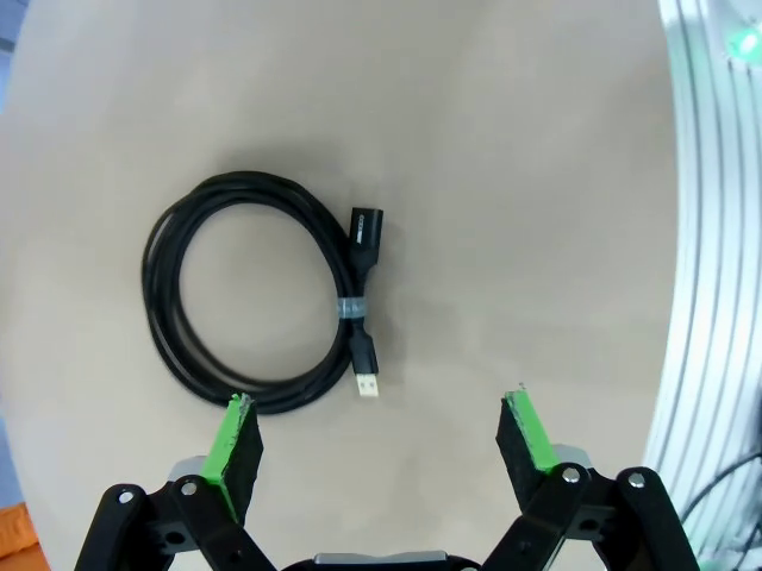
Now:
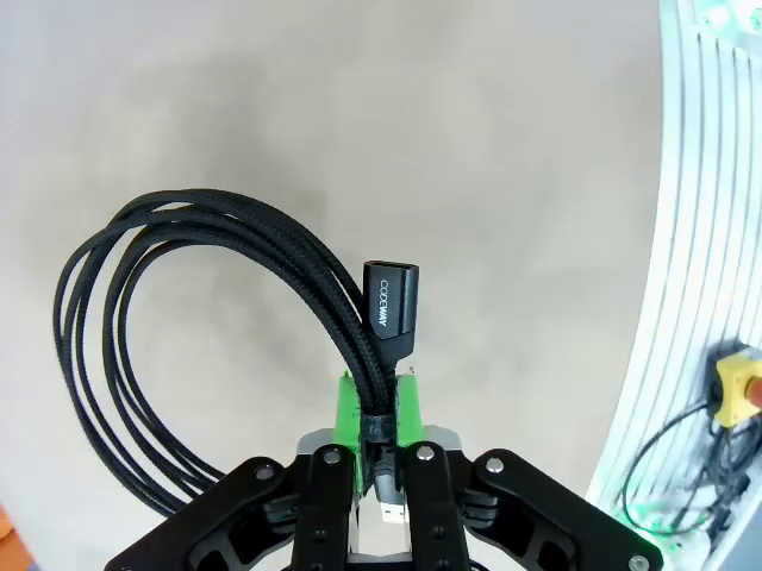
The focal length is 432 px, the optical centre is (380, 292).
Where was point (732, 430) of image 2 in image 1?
out of view
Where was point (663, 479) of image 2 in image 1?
[713, 539]
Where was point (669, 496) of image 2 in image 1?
[719, 557]
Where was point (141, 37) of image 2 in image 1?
[208, 53]
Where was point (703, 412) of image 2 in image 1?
[757, 461]
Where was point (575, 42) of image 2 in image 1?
[584, 48]
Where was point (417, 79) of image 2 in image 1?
[439, 85]
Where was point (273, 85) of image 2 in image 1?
[315, 91]
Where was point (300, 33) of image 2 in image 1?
[339, 49]
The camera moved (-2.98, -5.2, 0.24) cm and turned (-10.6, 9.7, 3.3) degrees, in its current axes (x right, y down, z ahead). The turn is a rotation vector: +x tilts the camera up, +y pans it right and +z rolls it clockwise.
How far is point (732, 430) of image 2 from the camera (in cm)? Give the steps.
In image 1: out of view, so can't triangulate
Estimated depth ≈ 43.9 cm
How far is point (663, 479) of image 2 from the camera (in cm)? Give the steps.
In image 1: (713, 539)
Lens distortion: too large to triangulate
Estimated depth ≈ 47.6 cm
